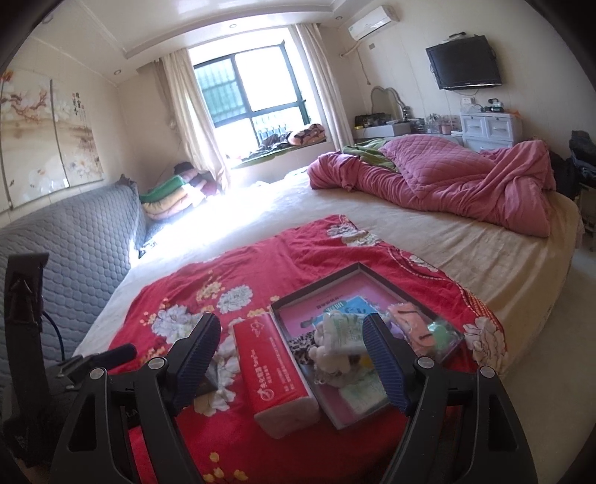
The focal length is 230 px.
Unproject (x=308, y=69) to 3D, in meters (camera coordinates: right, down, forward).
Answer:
(0.205, -2.537, 2.392)

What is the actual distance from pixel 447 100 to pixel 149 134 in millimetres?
3515

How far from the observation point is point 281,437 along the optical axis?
241 mm

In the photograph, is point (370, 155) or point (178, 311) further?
point (370, 155)

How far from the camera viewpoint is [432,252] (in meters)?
0.49

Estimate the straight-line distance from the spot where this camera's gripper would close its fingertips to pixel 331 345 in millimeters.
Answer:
152

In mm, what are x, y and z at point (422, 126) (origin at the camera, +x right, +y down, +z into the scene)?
(1475, -1482, 2033)

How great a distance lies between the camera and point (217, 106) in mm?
2934

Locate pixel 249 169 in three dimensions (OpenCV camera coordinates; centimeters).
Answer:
(-58.1, -111.1, 282.4)

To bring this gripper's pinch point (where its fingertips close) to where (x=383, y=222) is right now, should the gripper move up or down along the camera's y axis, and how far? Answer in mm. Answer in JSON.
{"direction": "up", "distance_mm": 144}

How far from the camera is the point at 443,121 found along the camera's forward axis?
1.74 metres

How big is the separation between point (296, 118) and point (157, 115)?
221.1 centimetres

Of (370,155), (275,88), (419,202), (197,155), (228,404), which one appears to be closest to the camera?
(228,404)

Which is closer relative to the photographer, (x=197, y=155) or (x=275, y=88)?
(x=197, y=155)

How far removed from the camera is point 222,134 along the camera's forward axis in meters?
3.12

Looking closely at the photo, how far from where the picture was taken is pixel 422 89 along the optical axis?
179.8 cm

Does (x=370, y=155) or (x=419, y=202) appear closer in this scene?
(x=419, y=202)

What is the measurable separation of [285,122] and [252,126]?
21.73 inches

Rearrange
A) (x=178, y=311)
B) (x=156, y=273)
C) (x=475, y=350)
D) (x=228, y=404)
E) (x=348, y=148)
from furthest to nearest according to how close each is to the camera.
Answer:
(x=348, y=148)
(x=156, y=273)
(x=178, y=311)
(x=228, y=404)
(x=475, y=350)

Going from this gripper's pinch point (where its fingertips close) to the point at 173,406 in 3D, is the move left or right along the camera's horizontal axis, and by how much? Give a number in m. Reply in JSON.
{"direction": "left", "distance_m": 0.043}

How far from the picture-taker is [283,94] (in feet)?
10.28

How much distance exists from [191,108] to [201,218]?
1.75 m

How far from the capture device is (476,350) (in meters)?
0.24

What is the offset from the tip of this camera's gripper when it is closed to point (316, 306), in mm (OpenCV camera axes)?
(44, 67, 330)

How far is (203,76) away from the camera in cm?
263.7

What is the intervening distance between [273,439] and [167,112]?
326.0 cm

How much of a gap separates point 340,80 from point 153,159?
2818mm
